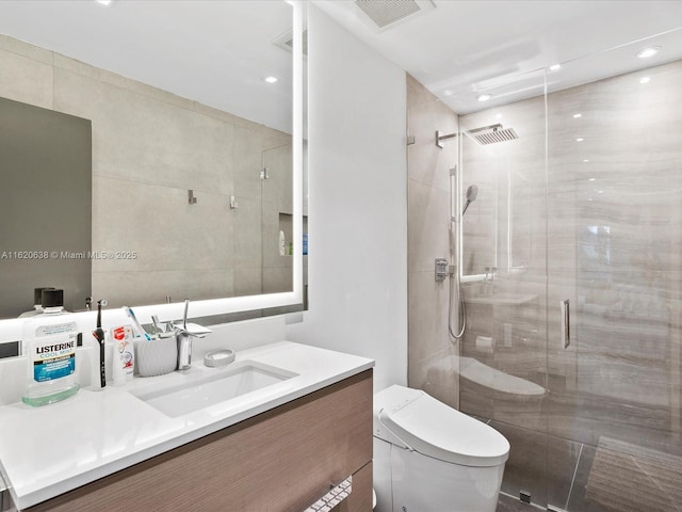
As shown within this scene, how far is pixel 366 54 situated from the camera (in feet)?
6.00

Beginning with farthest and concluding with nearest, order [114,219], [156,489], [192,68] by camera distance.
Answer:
[192,68]
[114,219]
[156,489]

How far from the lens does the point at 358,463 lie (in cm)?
102

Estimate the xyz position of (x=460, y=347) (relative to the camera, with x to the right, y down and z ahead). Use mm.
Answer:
(691, 525, 2182)

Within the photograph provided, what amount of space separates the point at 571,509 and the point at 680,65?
2167 mm

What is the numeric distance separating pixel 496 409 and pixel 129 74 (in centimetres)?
219

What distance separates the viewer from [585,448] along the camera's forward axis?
1917mm

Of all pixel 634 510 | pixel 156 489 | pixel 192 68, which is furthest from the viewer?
pixel 634 510

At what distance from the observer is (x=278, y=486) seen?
0.79 meters

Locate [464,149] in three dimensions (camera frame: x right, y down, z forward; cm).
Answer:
(69, -60, 213)

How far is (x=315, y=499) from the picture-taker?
87cm

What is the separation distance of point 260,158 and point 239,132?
11 cm

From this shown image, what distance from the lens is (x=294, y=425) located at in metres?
0.84

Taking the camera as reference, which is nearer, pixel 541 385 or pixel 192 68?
pixel 192 68

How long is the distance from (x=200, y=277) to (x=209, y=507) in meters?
0.68

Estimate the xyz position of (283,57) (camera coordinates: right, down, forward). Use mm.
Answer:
(-220, -766, 1459)

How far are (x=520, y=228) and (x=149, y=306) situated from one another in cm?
180

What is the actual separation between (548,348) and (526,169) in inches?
37.7

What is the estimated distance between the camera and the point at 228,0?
4.21 feet

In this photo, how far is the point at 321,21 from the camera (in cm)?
158

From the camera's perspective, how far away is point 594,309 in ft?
6.59

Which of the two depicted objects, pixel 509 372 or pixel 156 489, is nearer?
pixel 156 489

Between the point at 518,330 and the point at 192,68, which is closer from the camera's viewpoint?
the point at 192,68
